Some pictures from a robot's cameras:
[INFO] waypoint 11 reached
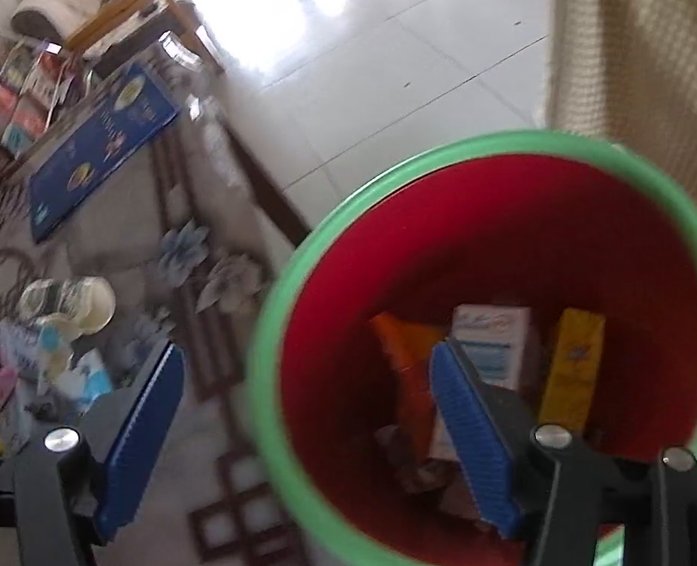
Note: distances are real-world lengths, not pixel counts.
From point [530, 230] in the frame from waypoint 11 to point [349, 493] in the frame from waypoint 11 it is 19.9 cm.
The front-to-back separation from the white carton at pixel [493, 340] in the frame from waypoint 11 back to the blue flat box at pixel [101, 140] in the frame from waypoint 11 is 22.0 cm.
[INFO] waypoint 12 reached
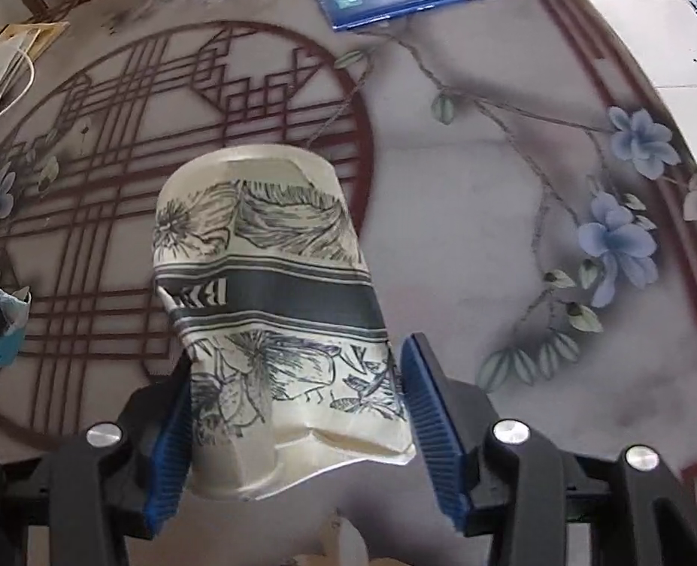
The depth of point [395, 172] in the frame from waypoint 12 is 28.9 cm.
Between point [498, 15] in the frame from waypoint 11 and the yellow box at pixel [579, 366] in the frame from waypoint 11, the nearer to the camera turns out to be the yellow box at pixel [579, 366] in the frame from waypoint 11.
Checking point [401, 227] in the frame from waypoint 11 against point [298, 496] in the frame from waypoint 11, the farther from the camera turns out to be point [401, 227] in the frame from waypoint 11.
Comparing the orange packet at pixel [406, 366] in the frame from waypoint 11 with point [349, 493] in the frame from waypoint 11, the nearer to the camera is point [349, 493] in the frame from waypoint 11.
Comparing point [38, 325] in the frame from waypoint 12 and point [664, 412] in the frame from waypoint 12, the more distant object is point [38, 325] in the frame from waypoint 12.
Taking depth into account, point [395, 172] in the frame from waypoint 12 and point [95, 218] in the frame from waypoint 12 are 23.1 cm apart.
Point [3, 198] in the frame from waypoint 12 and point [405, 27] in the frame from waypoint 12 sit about 41.5 cm from each other.
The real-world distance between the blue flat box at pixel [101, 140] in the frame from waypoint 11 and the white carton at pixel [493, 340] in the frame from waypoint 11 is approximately 52.2 cm.
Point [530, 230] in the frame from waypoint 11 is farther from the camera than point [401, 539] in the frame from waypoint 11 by 10.5 cm.
